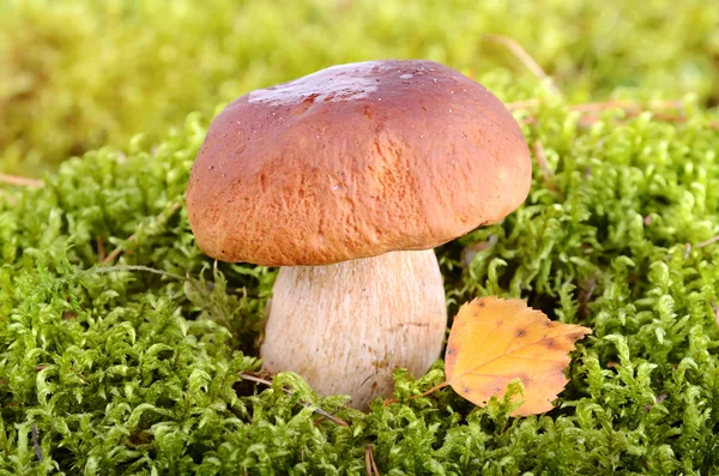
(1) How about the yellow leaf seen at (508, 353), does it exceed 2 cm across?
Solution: Yes.
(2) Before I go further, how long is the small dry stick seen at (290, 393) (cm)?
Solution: 3.4
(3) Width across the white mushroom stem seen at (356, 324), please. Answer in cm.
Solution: 5.5
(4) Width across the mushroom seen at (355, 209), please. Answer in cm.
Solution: 8.8
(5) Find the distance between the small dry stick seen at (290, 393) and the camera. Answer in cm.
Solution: 23.8
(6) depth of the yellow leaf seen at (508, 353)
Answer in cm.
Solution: 23.0
